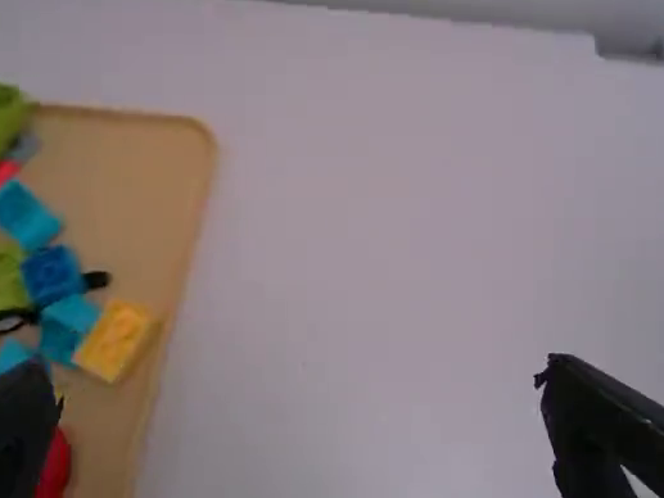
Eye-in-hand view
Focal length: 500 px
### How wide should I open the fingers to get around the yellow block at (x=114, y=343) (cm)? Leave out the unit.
3.5

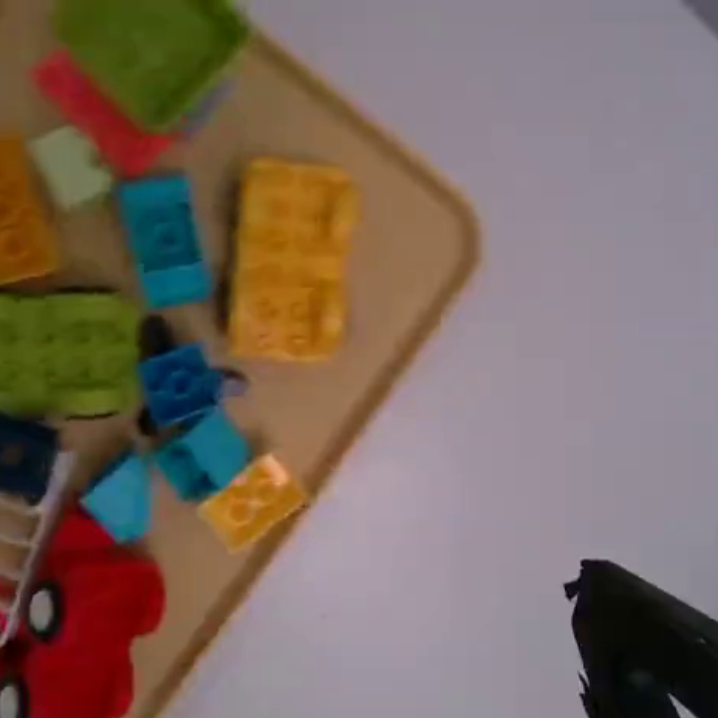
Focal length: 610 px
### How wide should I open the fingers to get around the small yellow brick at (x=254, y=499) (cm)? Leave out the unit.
3.3

